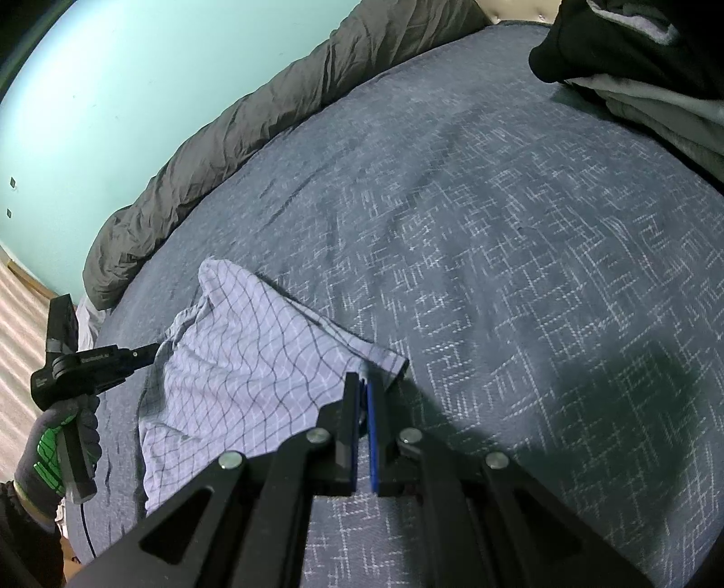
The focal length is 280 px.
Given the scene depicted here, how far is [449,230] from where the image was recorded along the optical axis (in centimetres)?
16.6

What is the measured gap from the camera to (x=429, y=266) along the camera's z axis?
16.1 centimetres

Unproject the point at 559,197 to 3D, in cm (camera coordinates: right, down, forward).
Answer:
(12.4, -7.0, 13.2)

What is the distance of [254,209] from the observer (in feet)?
1.281

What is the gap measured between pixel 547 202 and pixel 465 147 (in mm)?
109

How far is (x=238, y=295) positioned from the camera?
0.247 m

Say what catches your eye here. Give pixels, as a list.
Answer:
- teal wall (113, 91)

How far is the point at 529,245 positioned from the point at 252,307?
8.56 inches

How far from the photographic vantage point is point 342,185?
0.273 metres

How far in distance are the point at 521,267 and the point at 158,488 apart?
34.6 centimetres

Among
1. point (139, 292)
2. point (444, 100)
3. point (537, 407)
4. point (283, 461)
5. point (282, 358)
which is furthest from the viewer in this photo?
point (139, 292)

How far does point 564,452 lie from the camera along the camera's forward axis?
7.4cm

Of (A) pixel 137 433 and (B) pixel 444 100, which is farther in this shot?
(B) pixel 444 100

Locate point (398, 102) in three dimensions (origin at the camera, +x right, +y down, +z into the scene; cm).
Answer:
(6.3, -33.6, 36.0)

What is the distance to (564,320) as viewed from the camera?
0.101 meters

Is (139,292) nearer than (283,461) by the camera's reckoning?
No

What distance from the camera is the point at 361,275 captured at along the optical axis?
187mm

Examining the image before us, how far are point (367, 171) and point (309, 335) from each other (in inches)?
7.20
